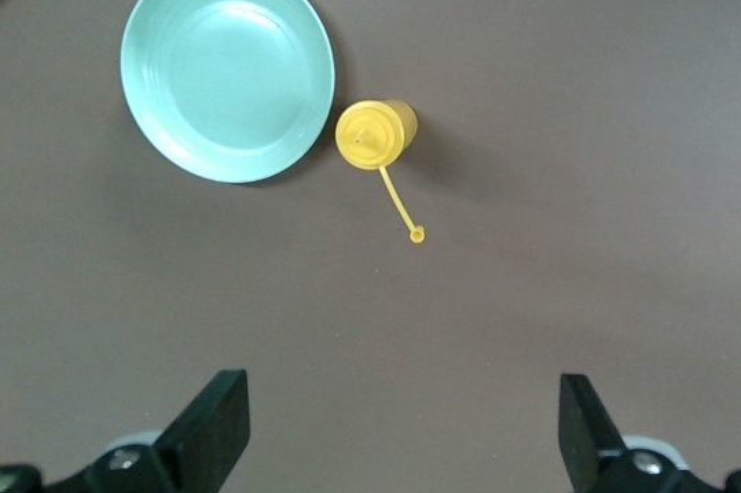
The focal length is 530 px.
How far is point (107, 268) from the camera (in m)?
0.549
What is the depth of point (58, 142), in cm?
52.7
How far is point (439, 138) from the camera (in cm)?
50.3
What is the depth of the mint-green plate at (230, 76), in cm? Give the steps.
Physical span ≈ 19.6 cm
Edge pixels: (121, 70), (333, 70)
Span in pixels = 333 - 121 = 212 px
Distance from the camera = focal length · physical span / span in pixels = 530 · 19.6 / 212 = 49.0 cm
